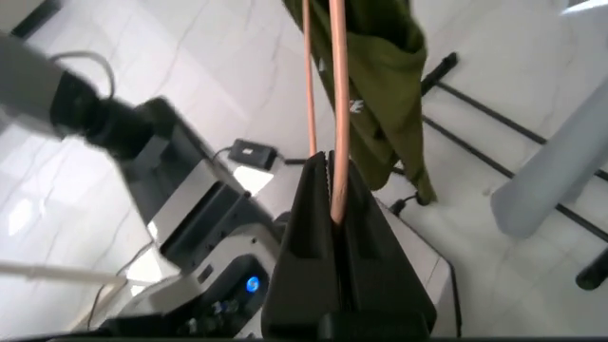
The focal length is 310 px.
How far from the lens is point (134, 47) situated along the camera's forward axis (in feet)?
6.80

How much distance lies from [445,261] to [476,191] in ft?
1.20

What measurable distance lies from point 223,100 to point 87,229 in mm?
978

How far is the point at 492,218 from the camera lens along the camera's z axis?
88.9cm

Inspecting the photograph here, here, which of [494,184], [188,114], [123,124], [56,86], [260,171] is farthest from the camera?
[188,114]

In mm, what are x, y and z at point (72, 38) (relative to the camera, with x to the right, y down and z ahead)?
(-1951, -1121, 2565)

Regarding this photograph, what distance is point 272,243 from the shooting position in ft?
1.23

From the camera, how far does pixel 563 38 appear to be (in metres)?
1.01

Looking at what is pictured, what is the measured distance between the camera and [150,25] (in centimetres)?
210.2

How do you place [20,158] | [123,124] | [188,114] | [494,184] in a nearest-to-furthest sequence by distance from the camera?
[123,124], [494,184], [188,114], [20,158]

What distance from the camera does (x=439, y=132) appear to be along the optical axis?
3.447 ft

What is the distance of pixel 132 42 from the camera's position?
2.11 m

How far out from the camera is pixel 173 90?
170.9 centimetres

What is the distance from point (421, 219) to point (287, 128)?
638 mm

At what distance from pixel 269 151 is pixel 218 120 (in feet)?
1.31

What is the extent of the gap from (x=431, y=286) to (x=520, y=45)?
0.93m

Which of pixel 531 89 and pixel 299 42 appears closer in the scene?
pixel 531 89

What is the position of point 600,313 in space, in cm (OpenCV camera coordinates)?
(71.5, 34.2, 72.5)

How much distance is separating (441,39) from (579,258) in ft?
2.85

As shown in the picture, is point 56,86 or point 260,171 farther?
point 260,171

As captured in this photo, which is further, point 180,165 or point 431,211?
point 431,211

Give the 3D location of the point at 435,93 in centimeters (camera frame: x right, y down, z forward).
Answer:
(48.5, -28.0, 111.2)

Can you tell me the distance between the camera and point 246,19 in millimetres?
1680
